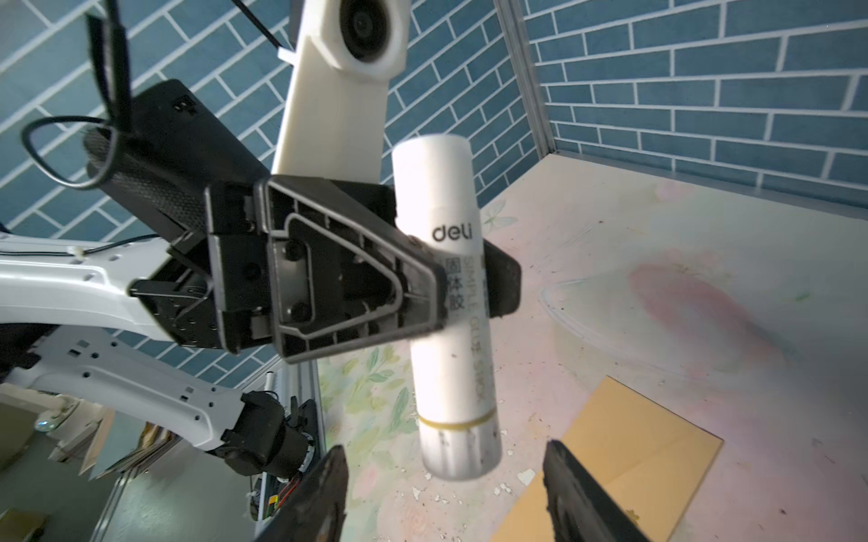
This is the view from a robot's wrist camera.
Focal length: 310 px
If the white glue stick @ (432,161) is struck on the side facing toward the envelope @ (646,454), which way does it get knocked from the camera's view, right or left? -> left
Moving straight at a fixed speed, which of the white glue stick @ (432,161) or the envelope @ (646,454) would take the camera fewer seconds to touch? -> the white glue stick
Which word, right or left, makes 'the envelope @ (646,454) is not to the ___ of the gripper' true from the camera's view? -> left
